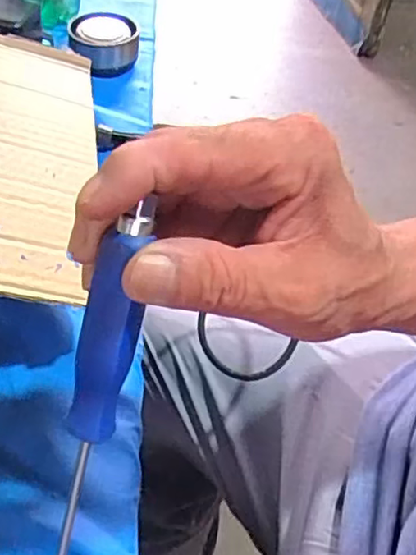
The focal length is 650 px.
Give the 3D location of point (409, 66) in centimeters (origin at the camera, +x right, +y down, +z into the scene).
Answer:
(54.6, -58.9, 185.4)

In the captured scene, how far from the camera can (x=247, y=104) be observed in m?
1.672

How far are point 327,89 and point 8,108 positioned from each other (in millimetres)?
1458

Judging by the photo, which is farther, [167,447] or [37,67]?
[167,447]

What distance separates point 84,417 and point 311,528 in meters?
0.267

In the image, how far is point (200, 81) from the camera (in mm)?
1675

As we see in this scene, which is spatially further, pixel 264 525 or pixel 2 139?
pixel 264 525

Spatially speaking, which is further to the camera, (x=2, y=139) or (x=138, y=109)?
(x=138, y=109)

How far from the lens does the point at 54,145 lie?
0.412 m

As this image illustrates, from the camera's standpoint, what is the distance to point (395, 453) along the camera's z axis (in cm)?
45.0

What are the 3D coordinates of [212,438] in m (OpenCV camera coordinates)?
(0.001, 0.129, 0.540)

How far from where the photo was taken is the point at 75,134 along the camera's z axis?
0.429 metres

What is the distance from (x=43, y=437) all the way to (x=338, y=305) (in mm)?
193

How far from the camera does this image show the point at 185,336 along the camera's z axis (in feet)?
1.854

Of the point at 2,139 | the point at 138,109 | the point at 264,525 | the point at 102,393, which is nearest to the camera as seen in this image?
the point at 102,393

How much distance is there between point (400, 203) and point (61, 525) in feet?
4.112

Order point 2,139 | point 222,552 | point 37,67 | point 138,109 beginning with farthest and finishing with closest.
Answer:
point 222,552 > point 138,109 > point 37,67 > point 2,139

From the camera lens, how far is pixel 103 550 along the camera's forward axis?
12.40 inches

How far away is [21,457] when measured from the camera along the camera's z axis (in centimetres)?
33.6

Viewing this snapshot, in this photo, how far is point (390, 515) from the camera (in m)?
0.426

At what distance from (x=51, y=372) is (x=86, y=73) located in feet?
0.786

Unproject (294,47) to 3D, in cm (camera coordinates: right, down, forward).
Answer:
(23.0, -63.9, 180.2)

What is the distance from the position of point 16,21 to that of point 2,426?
36.8 cm
